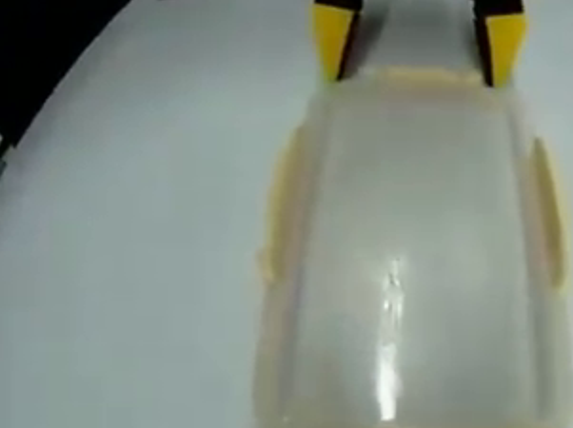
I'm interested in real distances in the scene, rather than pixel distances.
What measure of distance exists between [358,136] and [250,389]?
12.2 cm

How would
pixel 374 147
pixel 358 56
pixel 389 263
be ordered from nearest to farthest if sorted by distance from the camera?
pixel 389 263, pixel 374 147, pixel 358 56

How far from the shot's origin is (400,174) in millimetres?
171

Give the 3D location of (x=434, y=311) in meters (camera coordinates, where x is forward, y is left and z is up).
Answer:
(0.134, -0.052, -0.034)

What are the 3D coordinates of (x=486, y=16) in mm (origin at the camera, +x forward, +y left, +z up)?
(162, -87, 101)

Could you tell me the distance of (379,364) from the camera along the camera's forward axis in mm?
128

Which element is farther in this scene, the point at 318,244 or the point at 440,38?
the point at 440,38

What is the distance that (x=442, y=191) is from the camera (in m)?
0.162

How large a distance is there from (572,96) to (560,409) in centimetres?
17.6

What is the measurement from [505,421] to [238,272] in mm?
115

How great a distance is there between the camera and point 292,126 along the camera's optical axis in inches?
7.97

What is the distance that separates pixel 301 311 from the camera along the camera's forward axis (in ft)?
0.479

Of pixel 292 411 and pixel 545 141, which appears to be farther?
pixel 545 141

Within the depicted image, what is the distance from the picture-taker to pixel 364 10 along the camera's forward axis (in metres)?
0.264

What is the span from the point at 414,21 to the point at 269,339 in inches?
8.79

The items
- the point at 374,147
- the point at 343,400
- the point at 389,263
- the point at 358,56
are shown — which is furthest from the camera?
the point at 358,56

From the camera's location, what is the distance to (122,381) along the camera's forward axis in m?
0.148

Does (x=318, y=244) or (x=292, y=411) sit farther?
(x=318, y=244)

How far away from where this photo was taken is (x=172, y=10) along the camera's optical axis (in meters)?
0.338

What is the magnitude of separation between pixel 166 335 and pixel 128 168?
0.344ft

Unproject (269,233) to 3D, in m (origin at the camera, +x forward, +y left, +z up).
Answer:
(0.169, 0.007, -0.008)

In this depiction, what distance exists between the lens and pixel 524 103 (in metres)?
0.185

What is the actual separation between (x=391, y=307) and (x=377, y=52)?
0.161m
